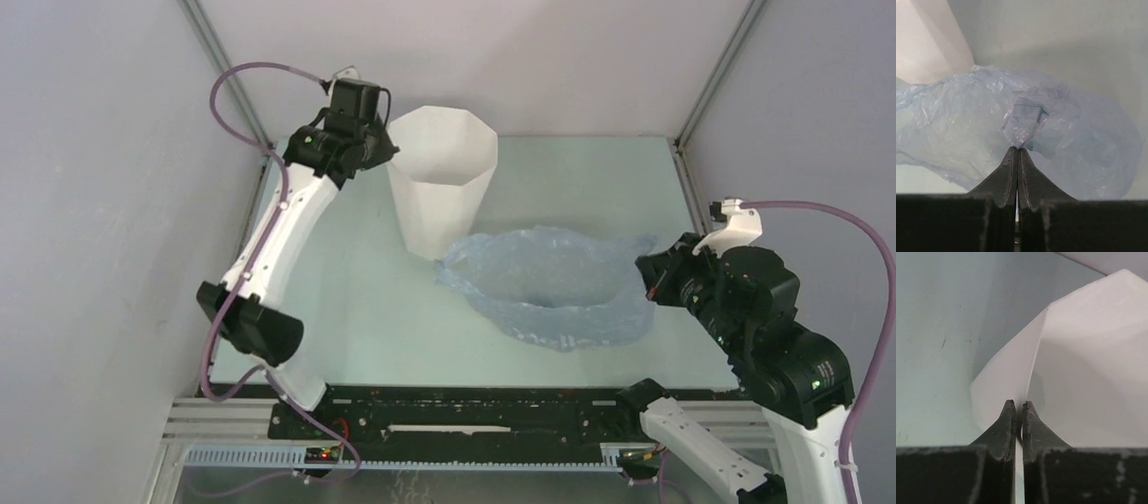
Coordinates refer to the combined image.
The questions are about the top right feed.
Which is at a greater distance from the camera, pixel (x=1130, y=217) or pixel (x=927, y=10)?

Pixel (x=927, y=10).

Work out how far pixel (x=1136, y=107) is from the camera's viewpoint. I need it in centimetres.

About 46.1 centimeters.

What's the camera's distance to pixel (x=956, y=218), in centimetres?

About 3.1 centimeters.

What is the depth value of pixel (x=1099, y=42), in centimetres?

About 52.6 centimeters.

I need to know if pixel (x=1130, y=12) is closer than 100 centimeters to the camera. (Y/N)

Y.

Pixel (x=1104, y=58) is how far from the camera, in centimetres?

About 51.1 centimeters.

